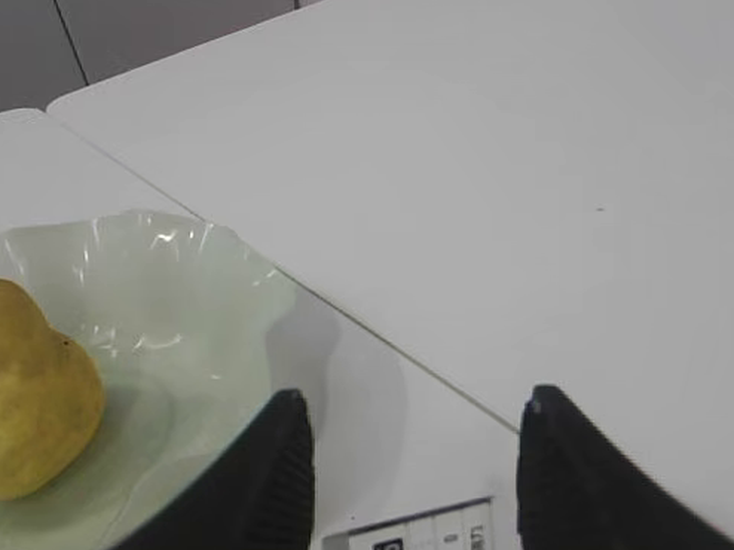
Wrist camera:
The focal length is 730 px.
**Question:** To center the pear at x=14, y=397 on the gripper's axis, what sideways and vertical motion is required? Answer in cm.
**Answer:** Left by 15.5 centimeters, then down by 9.8 centimeters

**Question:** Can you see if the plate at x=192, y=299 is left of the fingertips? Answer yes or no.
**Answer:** Yes

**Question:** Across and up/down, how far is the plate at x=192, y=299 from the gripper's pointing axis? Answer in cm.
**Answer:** Left by 10.9 centimeters, then down by 10.3 centimeters

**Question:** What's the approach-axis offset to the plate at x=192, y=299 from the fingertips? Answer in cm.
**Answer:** 23.8 centimeters

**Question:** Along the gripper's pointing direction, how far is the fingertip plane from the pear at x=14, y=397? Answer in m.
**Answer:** 0.146 meters

